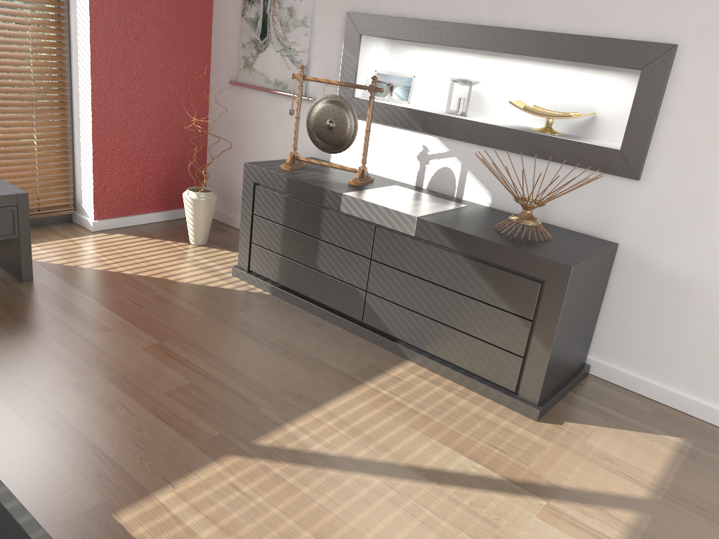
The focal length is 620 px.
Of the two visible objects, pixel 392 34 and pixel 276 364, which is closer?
pixel 276 364

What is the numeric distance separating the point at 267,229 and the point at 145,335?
817 mm

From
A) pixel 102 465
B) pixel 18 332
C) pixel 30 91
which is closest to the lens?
pixel 102 465

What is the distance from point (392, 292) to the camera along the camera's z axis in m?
2.65

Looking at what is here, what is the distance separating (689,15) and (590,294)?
1071mm

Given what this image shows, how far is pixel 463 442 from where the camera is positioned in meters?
2.13

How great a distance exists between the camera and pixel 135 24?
348 centimetres

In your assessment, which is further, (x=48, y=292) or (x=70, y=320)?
(x=48, y=292)

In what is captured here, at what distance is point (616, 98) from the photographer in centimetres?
270

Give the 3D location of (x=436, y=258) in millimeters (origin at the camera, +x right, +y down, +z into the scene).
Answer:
(306, -43, 2477)

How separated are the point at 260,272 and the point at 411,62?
1.37 m

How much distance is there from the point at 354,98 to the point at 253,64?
0.79 metres

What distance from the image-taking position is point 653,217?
2464 millimetres

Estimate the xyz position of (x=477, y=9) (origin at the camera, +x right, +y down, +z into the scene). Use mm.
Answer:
(524, -1152, 2758)

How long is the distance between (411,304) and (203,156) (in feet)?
7.12

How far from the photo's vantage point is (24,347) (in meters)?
2.35

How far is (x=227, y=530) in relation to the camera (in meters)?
1.62

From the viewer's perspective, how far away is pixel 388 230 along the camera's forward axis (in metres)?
2.61

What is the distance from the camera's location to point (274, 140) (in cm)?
372

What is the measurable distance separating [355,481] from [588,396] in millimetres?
1163

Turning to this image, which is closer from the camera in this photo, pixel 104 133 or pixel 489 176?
pixel 489 176

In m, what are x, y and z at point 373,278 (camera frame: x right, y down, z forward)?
(0.06, 0.04, 2.70)

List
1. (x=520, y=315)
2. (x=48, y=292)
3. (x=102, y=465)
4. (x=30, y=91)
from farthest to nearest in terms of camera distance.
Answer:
1. (x=30, y=91)
2. (x=48, y=292)
3. (x=520, y=315)
4. (x=102, y=465)
